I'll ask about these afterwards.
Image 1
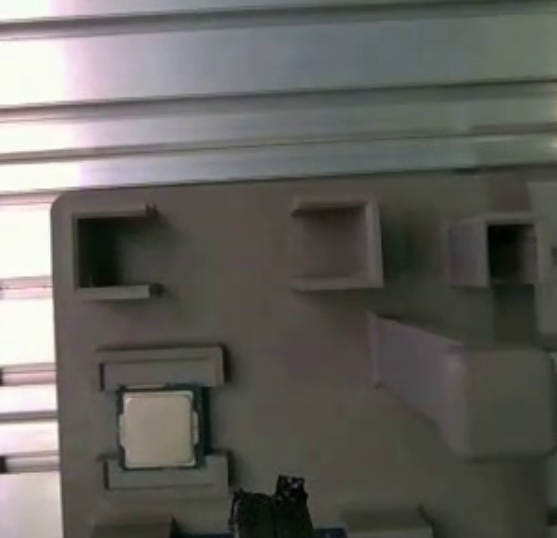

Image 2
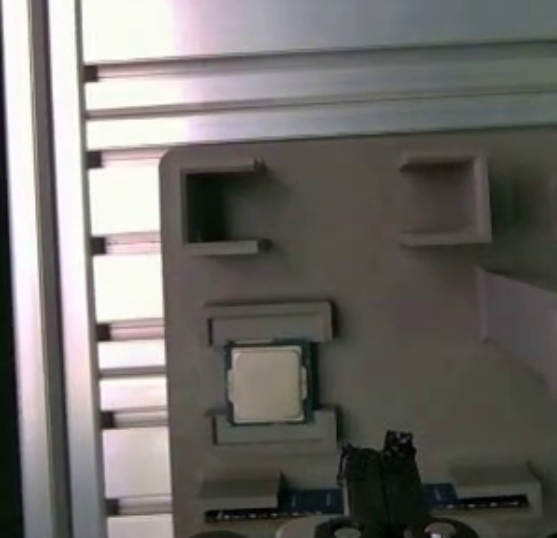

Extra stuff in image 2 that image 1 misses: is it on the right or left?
left
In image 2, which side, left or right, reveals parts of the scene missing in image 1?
left
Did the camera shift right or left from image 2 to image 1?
right
